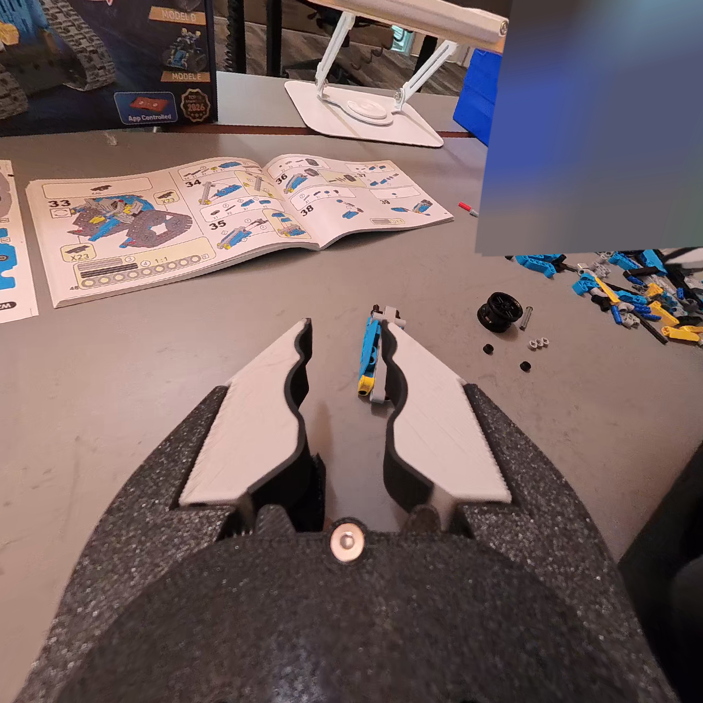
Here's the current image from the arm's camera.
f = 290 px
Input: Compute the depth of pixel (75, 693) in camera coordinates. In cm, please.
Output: About 3.7cm from the camera.
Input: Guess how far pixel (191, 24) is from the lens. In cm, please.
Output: Roughly 26.4cm.
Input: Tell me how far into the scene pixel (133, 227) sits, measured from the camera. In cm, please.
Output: The camera is 22.3cm from pixel (133, 227).
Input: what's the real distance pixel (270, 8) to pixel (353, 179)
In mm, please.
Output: My estimate is 1816mm.
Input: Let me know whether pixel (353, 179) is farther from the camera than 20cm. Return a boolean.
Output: True
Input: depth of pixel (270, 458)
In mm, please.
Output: Depth: 70mm.
